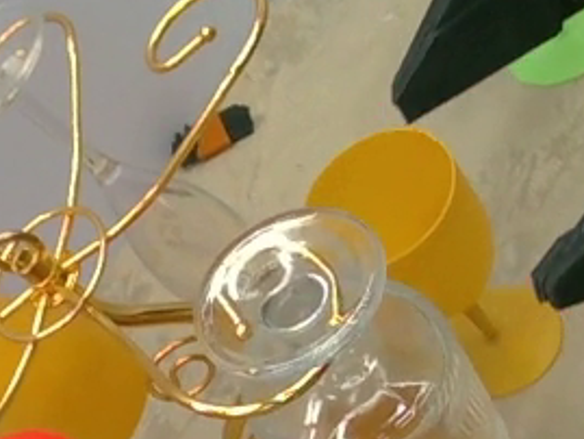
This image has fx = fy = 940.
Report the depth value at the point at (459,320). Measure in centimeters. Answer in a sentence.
The camera sees the point at (459,320) at a depth of 60.9 centimetres.
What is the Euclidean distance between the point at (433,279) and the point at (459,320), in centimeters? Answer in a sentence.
Between the point at (433,279) and the point at (459,320), the distance is 13.3 centimetres.
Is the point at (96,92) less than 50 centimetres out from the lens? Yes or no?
no
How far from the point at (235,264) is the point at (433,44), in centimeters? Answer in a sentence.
The real-world distance between the point at (433,44) and the point at (235,264) is approximately 9.3 centimetres.
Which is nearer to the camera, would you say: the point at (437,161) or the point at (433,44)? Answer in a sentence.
Between the point at (437,161) and the point at (433,44), the one more in the foreground is the point at (433,44).
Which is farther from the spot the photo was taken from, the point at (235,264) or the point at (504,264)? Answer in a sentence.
Looking at the point at (235,264) and the point at (504,264), the one further back is the point at (504,264).
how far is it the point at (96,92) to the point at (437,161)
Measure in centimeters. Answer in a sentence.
A string stretched from the point at (96,92) to the point at (437,161) would measure 38.0 centimetres.
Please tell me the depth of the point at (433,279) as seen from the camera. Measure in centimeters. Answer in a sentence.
The point at (433,279) is at a depth of 48.5 centimetres.
